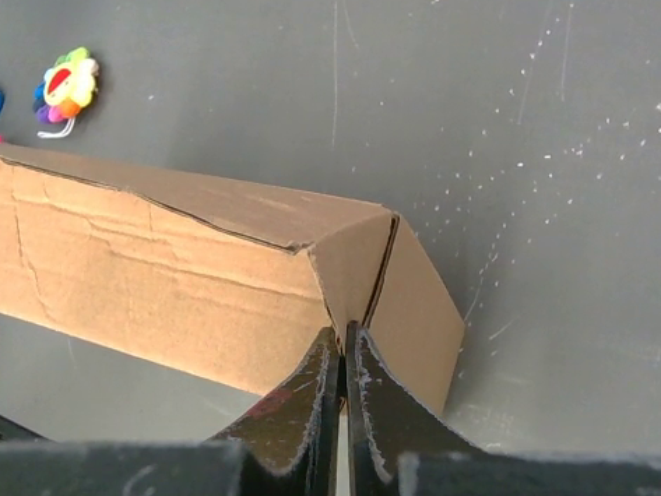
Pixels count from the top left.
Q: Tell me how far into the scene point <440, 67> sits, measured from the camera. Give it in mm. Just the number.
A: 354
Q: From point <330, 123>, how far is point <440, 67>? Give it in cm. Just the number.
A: 8.2
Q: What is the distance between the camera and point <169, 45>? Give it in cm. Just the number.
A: 45.6
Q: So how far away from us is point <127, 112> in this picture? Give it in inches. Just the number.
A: 18.2
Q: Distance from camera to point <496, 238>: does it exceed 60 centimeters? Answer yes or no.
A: no
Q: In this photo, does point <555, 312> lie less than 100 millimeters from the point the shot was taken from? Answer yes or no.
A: no
